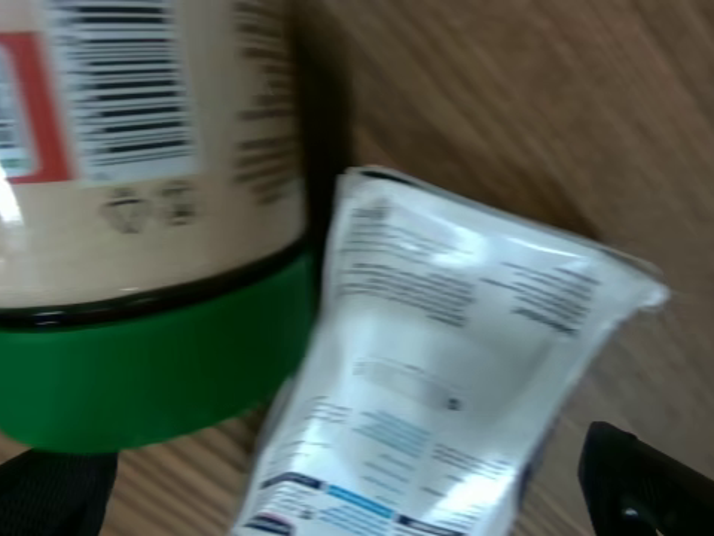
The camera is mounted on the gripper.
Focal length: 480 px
With y growing downward, would a filter keeping objects whose y is smaller than the y of the bottle at pixel (89, 113) keep the green lid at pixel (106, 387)? Answer in JSON. Answer: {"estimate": "no"}
Suppose a detector swapped the horizontal pixel positions of the white packet at pixel (476, 300) and the green lid, with x growing rightward. Would the x-value it gives the green lid be too large or too small? Answer in JSON. Answer: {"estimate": "too large"}
In standard image pixel coordinates, would the check x(the white packet at pixel (476, 300)) > x(the green lid) pass? Answer in JSON. Answer: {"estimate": "yes"}
What sign is the bottle at pixel (89, 113)'s horizontal offset from centre if rightward counts as positive, positive or negative? Answer in JSON. Answer: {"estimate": "negative"}
Sorting detections by x ascending, would the bottle at pixel (89, 113) come after or before an object sitting exactly at the image centre? Answer in JSON. Answer: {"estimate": "before"}
Does the green lid fail to be nearer the lens than the white packet at pixel (476, 300)? Answer in JSON. Answer: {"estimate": "no"}
